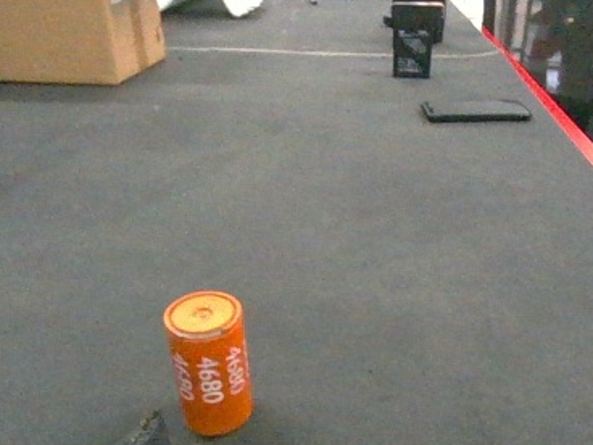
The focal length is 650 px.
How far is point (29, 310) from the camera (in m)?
0.53
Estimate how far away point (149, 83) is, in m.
1.19
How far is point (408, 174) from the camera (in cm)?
81.5
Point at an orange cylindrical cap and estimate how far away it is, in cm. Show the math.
Position in the image: (202, 321)
Edge pixels: (201, 292), (216, 433)
Size in pixels = sqrt((216 - 201)^2 + (433 - 292)^2) = 142 px
Real size: about 8.8 cm
Distance from the camera = focal length * real size / size in pixels = 650 * 8.8 / 142 = 40.3 cm
